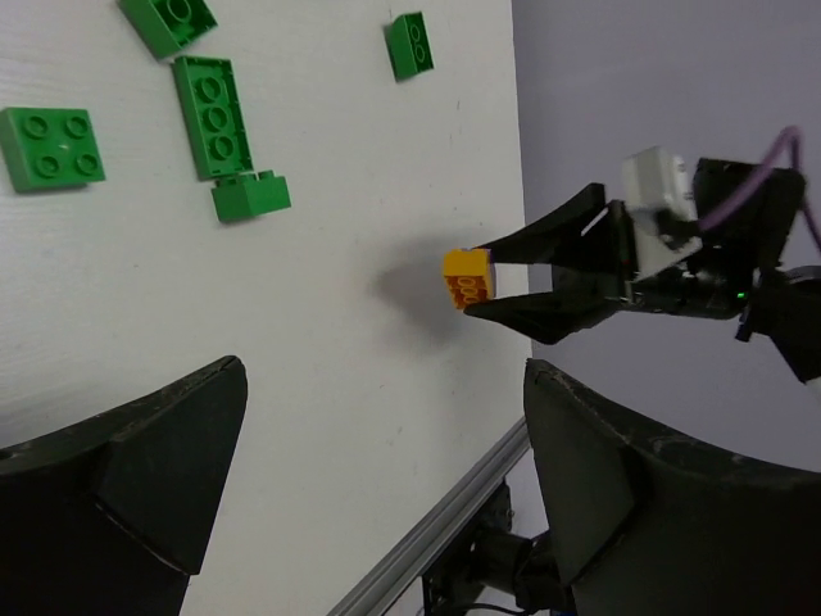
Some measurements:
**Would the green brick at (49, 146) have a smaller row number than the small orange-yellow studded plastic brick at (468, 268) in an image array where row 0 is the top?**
yes

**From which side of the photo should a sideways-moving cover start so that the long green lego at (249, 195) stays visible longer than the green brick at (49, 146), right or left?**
left

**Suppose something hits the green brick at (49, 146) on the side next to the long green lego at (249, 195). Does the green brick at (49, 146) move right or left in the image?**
left

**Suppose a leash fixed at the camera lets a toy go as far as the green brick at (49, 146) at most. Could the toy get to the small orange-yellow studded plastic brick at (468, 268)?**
no

